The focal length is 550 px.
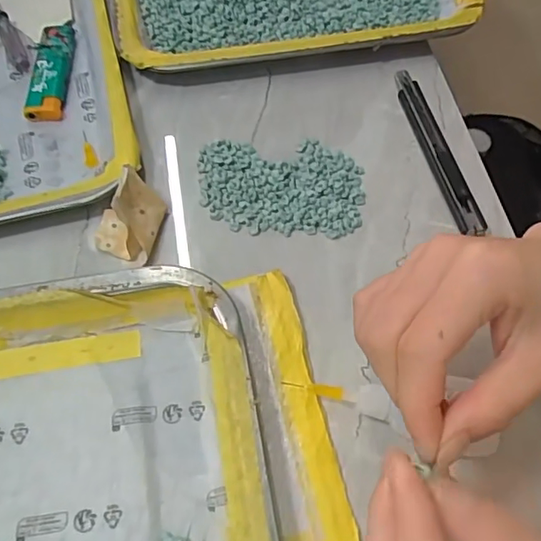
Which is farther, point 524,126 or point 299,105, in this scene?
point 524,126

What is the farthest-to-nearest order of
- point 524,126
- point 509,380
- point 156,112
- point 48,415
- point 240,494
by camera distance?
point 524,126 > point 156,112 > point 48,415 > point 240,494 > point 509,380

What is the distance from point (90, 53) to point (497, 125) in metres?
0.610

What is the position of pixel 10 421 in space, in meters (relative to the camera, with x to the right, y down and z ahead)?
(-0.129, 0.075, 0.271)

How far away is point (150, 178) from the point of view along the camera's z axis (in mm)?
348

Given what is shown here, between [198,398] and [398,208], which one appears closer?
[198,398]

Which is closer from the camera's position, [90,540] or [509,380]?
[509,380]

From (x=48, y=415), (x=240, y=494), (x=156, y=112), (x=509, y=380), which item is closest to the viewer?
(x=509, y=380)

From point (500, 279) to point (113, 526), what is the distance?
19.9 centimetres

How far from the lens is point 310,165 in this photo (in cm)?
35.1

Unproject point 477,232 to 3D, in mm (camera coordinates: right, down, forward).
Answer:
(122, -23, 323)

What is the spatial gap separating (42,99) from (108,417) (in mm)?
223

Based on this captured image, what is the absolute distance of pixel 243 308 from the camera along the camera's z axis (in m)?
0.301

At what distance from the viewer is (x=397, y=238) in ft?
1.081

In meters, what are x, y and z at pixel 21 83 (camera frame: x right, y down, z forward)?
(-0.179, -0.134, 0.392)

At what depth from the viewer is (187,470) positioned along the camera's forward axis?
263mm

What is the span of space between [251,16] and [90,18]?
11.8cm

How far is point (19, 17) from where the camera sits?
416mm

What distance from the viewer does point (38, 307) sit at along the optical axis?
285 mm

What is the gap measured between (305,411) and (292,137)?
18.2cm

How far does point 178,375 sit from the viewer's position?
28.3 centimetres

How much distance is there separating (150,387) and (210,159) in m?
0.152

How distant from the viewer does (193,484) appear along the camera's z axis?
0.851ft
